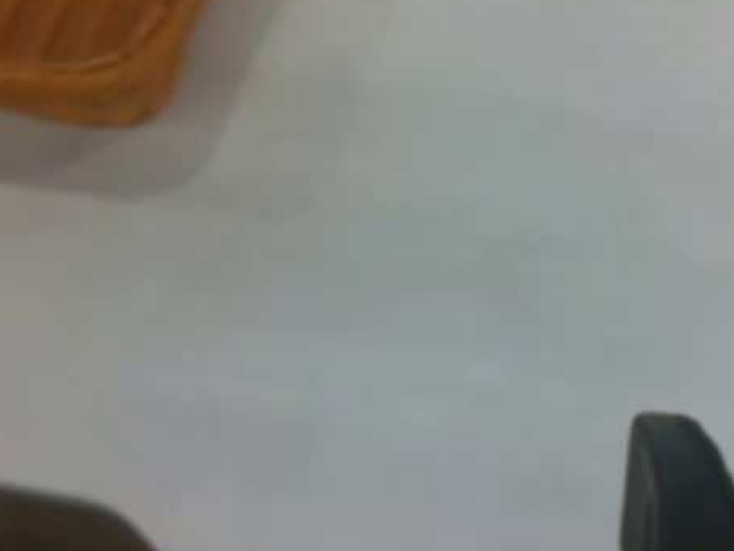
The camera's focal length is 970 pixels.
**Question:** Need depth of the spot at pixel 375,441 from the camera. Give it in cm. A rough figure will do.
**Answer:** 42 cm

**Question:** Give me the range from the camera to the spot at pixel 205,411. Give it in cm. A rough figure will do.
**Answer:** 43 cm

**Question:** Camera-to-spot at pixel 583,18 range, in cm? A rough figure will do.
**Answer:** 51 cm

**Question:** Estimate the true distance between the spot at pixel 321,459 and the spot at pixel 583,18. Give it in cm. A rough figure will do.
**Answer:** 27 cm

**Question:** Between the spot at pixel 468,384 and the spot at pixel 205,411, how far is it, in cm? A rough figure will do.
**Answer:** 12 cm

